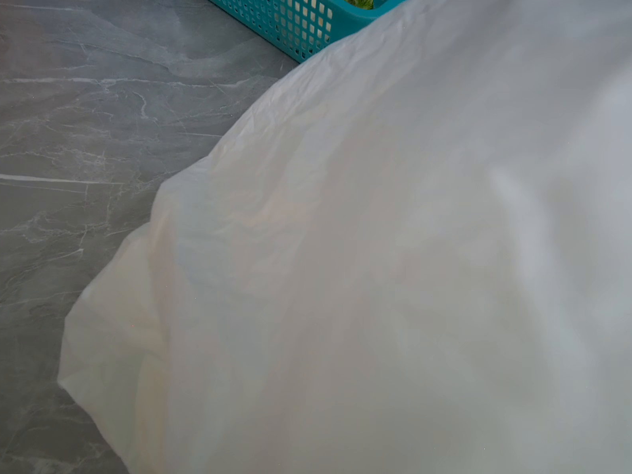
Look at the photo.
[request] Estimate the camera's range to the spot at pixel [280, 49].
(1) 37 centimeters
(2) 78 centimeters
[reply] 1
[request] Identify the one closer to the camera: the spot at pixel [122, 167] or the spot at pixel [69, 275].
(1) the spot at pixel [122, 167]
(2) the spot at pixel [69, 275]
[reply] 2
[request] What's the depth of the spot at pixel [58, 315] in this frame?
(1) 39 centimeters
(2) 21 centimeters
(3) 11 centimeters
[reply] 2
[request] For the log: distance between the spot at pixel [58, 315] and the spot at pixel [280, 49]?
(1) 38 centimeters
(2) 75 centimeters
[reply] 1
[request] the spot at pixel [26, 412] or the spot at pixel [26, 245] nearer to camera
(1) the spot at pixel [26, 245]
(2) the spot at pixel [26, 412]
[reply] 2
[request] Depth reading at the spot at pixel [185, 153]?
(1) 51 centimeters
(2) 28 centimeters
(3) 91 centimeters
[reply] 2
